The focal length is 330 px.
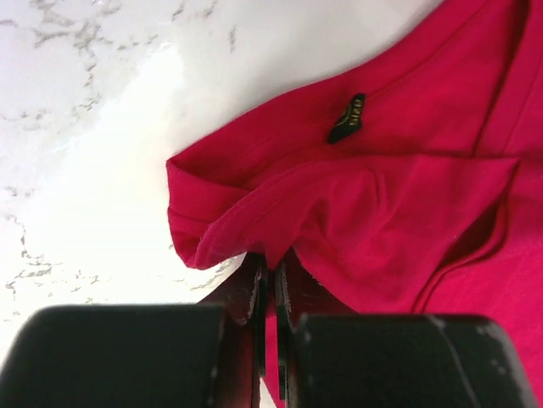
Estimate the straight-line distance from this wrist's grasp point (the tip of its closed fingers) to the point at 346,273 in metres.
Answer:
0.045

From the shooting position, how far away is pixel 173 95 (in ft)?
0.432

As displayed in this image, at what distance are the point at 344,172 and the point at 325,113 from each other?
2.7 cm

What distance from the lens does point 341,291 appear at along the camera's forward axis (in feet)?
0.554

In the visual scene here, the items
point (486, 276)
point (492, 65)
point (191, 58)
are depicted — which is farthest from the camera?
point (486, 276)

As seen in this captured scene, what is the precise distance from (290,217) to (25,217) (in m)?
0.113

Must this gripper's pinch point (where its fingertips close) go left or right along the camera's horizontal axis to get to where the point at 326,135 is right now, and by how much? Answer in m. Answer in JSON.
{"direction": "right", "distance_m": 0.024}

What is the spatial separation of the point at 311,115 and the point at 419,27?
57 millimetres

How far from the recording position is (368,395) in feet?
0.095

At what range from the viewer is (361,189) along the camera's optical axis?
0.151 metres

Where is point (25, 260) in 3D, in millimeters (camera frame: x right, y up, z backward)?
(-113, -25, -148)

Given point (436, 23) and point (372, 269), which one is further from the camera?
point (372, 269)

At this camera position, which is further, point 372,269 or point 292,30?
point 372,269

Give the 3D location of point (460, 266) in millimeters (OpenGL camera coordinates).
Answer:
(101, -34, -182)

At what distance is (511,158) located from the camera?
0.540 feet

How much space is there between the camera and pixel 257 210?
5.19 inches

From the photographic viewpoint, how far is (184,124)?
5.38 inches

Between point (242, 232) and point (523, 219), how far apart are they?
150mm

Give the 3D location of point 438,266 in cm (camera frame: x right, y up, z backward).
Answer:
(8.9, -3.4, -18.2)

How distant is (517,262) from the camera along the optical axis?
0.189 meters

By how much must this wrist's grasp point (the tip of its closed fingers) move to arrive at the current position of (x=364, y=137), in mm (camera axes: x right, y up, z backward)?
(42, 50, -3)

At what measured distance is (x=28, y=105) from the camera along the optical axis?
0.125m

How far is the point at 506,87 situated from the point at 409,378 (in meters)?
0.172

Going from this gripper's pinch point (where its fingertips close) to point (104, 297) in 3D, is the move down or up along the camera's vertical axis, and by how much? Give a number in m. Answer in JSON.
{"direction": "down", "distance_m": 0.026}

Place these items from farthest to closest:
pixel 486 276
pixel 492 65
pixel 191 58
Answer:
pixel 486 276, pixel 492 65, pixel 191 58

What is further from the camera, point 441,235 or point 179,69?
point 441,235
